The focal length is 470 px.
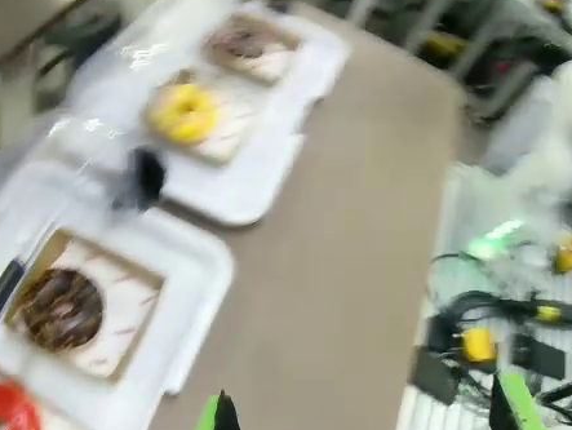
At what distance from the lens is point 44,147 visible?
1.213ft

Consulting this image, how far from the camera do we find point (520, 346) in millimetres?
779

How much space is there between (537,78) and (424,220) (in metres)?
2.040

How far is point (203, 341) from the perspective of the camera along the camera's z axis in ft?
1.647

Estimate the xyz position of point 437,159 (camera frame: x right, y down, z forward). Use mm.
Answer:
(257, -98, 770)

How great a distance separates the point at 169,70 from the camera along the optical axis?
460 millimetres

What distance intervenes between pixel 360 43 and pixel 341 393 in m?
0.674

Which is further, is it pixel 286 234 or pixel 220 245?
pixel 286 234

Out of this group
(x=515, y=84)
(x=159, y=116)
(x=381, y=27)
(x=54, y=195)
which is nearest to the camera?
(x=54, y=195)

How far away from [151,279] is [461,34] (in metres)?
2.787

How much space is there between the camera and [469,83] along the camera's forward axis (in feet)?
8.201

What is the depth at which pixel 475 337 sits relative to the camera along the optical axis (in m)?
0.737

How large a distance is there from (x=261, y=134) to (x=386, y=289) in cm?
28.1

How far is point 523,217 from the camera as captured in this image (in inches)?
32.39

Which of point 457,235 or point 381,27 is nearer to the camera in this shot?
point 457,235

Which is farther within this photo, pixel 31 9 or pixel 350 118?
pixel 350 118

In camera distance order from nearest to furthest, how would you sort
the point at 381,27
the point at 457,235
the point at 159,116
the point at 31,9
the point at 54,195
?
the point at 54,195
the point at 31,9
the point at 159,116
the point at 457,235
the point at 381,27

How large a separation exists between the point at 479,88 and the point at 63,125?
101.61 inches

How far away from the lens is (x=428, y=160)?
762 millimetres

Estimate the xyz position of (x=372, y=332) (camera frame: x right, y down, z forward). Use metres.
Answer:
(0.108, 0.147, 0.567)

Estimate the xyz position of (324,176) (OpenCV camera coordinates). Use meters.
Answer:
(0.056, -0.057, 0.676)

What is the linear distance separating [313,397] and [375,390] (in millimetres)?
80

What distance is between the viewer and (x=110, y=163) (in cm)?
56.6
